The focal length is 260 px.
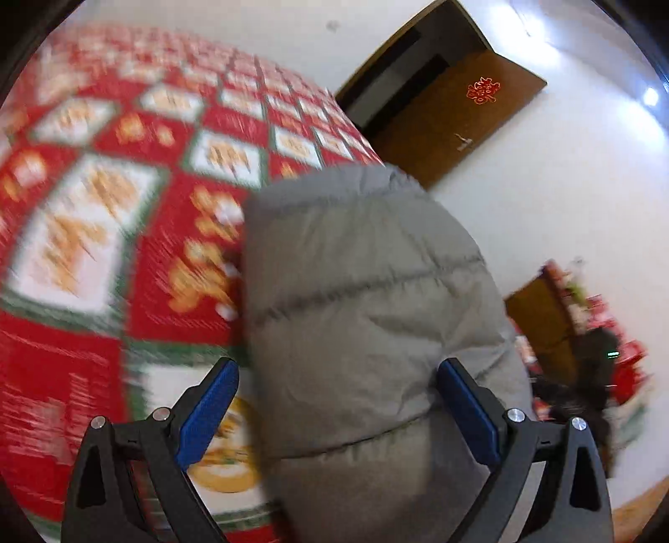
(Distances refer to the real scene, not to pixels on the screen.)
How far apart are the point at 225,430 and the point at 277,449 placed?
38 millimetres

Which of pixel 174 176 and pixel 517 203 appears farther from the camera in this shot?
pixel 517 203

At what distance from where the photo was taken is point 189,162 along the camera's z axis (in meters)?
0.192

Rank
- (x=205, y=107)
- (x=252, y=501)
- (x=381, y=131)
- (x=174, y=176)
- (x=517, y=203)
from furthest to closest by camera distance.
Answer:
1. (x=381, y=131)
2. (x=517, y=203)
3. (x=205, y=107)
4. (x=174, y=176)
5. (x=252, y=501)

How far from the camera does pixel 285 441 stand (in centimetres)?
9.0

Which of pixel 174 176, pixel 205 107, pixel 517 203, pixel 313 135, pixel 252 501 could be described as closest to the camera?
pixel 252 501

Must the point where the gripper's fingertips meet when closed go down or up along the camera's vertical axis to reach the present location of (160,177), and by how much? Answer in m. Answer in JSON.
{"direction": "up", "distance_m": 0.127}

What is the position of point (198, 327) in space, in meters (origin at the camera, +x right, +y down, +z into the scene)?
(-0.078, 0.022, 0.130)

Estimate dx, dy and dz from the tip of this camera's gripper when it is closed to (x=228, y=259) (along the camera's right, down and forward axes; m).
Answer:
(-0.075, -0.055, 0.038)

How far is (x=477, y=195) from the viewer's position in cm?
167.0

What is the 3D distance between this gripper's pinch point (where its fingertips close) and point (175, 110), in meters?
0.336

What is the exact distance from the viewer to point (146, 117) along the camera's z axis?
17.8cm

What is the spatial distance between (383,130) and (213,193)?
108.84 inches

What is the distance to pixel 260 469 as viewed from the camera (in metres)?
0.106

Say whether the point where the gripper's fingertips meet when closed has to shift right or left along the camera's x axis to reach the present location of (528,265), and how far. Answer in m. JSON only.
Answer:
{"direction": "right", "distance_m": 1.227}

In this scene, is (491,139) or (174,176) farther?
(491,139)

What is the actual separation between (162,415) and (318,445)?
0.057 meters

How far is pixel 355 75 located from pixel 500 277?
1.896m

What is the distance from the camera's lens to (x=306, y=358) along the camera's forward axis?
101mm

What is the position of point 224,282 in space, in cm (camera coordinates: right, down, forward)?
(-7.3, -0.4, 15.7)

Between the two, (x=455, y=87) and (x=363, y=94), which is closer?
(x=455, y=87)

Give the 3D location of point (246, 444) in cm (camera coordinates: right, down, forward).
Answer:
(-4.7, 8.0, 11.0)

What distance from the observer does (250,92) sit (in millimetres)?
385

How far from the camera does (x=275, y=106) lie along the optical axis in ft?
1.339

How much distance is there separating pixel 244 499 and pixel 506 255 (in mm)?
1835

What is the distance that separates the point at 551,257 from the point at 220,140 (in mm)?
1748

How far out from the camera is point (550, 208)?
3.942ft
